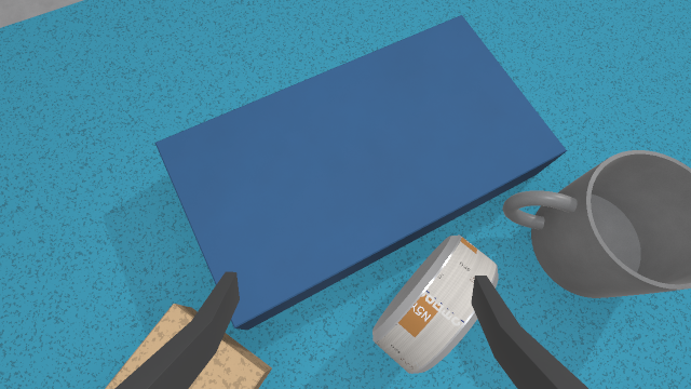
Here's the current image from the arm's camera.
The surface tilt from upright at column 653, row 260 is 2 deg.
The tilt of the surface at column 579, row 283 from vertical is 2 deg.
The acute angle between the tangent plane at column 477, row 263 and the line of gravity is 51 deg.
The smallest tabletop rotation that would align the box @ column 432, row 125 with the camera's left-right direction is 28 deg.
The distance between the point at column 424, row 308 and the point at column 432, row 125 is 5.3 inches.
